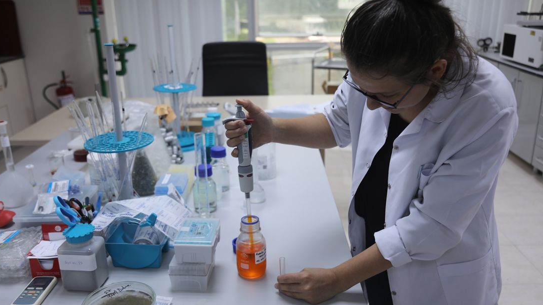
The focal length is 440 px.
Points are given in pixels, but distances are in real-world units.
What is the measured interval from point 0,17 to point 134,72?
1.27m

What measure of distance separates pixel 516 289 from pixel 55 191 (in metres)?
2.24

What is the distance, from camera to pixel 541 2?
4.30 metres

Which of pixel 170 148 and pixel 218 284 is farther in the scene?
pixel 170 148

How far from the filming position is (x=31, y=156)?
194 centimetres

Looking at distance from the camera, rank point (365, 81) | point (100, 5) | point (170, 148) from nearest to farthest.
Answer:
point (365, 81) → point (170, 148) → point (100, 5)

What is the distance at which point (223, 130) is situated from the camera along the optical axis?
2079 mm

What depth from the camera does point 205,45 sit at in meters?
3.14

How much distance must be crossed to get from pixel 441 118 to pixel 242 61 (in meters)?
2.33

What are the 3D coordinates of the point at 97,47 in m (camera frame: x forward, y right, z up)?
(3.74, -1.50, 0.90)

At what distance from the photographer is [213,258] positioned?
42.9 inches

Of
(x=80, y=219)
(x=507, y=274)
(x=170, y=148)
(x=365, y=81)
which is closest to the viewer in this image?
(x=365, y=81)

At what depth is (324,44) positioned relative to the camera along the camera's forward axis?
471cm

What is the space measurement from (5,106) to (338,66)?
122 inches

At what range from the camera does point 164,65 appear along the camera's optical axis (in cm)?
203

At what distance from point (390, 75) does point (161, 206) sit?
26.9 inches

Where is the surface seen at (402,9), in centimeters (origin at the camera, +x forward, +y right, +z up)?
(86, 26, 28)

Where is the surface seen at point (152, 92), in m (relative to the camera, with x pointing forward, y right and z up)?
(4.44, -1.21, 0.61)

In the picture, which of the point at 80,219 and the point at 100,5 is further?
the point at 100,5

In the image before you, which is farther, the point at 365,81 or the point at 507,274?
the point at 507,274

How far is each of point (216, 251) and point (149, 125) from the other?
763 millimetres

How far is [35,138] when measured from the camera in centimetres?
220

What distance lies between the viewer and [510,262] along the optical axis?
2.49m
